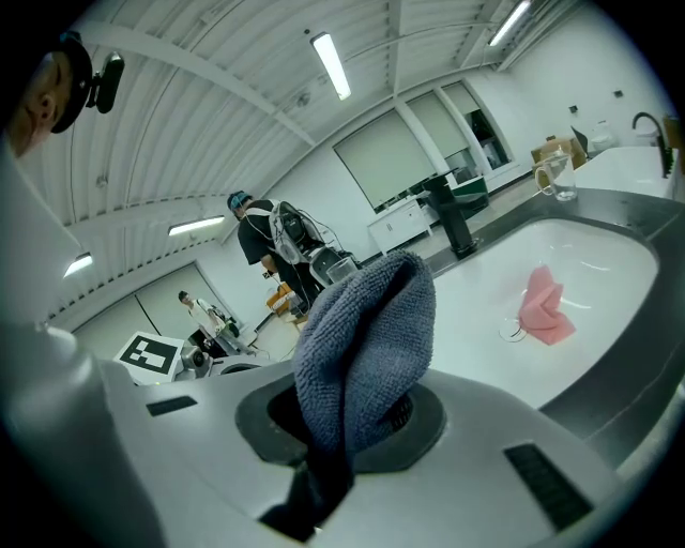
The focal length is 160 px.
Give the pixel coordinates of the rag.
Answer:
(546, 305)

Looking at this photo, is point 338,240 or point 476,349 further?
point 338,240

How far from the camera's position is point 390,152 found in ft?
9.135

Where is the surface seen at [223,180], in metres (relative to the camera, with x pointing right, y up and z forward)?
(-2.118, 1.629, 2.219)

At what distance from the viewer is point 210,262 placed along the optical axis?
3677mm

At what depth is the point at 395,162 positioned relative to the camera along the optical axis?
9.323ft

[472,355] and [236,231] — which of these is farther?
[236,231]

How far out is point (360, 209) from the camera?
10.750 feet

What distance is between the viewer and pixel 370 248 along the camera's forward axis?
11.614ft

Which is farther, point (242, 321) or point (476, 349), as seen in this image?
point (242, 321)

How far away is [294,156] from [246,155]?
3.609ft

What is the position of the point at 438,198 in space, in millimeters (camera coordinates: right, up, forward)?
(207, 163, 307)

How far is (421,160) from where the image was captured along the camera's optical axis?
2.734 m

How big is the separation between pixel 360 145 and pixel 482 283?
12.168ft

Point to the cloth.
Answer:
[364,343]

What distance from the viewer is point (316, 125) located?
2381mm

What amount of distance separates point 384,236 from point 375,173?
1.377m

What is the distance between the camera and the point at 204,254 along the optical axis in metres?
3.601

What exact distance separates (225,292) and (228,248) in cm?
132.2
